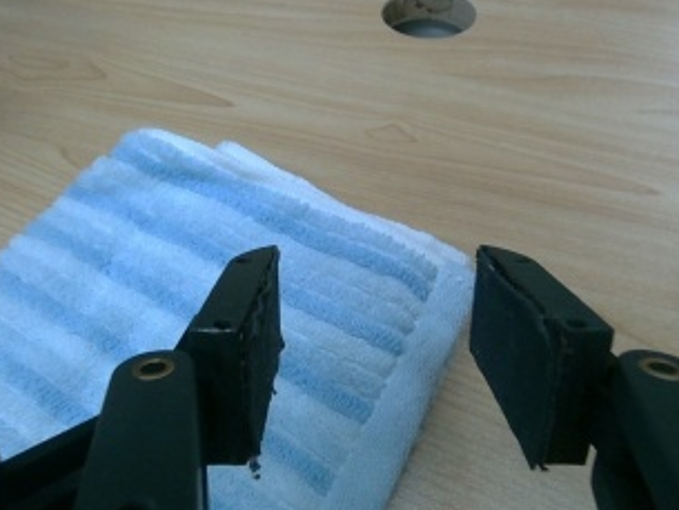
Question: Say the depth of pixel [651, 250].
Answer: Approx. 16.0 centimetres.

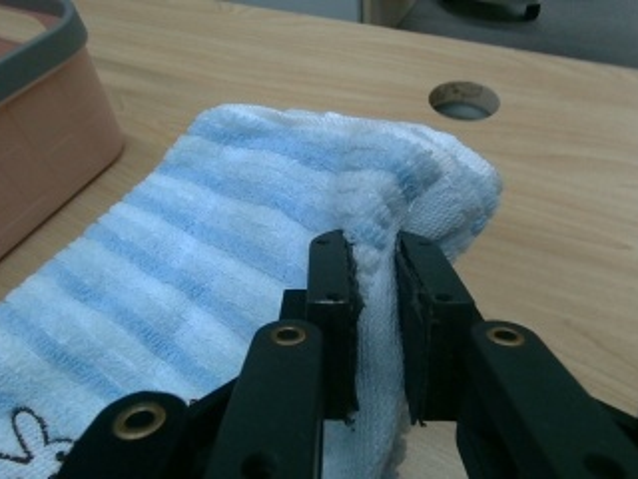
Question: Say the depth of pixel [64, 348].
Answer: Approx. 10.9 centimetres.

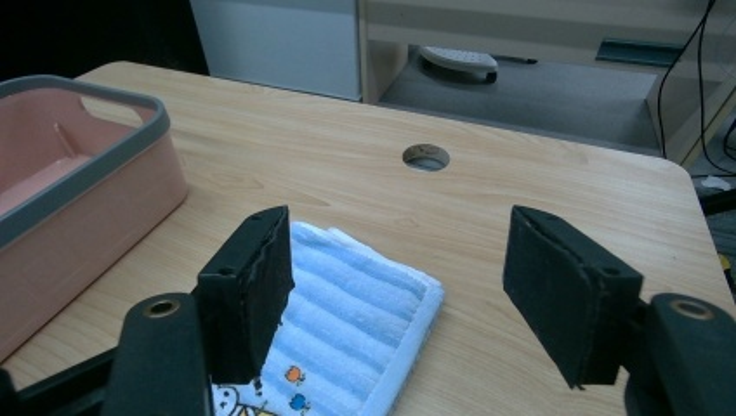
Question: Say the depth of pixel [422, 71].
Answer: Approx. 186.1 centimetres.

